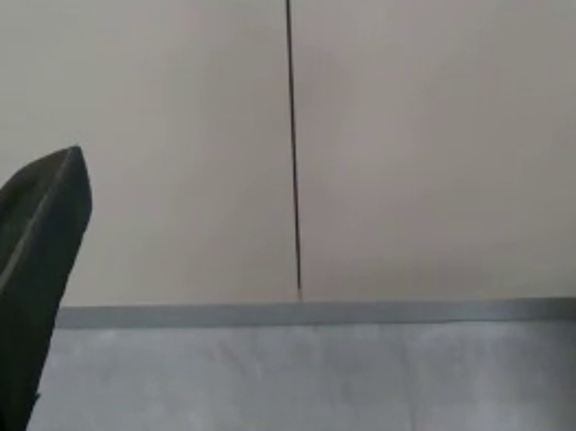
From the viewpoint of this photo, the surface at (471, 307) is 92.8cm away.
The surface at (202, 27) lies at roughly 57.5cm from the camera.
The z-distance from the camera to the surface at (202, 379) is 91.0cm.
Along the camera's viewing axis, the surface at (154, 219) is 73.9cm out.
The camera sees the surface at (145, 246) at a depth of 76.7cm.
